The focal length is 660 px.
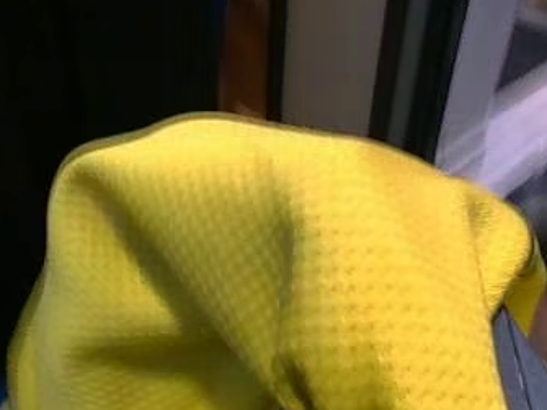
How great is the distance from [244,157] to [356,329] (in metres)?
0.03

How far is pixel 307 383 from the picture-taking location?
0.210ft

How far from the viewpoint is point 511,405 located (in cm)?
6.7

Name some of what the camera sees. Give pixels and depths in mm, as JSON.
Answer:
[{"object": "yellow shirt", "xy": [297, 304], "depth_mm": 65}]

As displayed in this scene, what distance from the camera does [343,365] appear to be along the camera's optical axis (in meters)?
0.06

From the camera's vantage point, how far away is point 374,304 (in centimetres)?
6.2

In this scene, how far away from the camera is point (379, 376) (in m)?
0.06

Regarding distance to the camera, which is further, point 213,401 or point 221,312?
point 213,401

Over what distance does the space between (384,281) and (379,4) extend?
0.94m

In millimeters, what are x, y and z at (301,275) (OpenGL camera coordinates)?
(3, -7, -65)

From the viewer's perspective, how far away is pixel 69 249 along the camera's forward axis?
3.88 inches

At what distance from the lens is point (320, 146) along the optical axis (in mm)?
73

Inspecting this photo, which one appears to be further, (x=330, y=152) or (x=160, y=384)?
(x=160, y=384)

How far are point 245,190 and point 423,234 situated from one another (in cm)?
2.0

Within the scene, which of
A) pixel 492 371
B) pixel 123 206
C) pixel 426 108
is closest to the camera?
pixel 492 371

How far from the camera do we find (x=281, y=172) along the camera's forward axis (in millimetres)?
72

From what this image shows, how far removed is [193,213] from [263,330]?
1.6 cm

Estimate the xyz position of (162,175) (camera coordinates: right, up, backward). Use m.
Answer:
(-0.013, 0.004, -0.082)
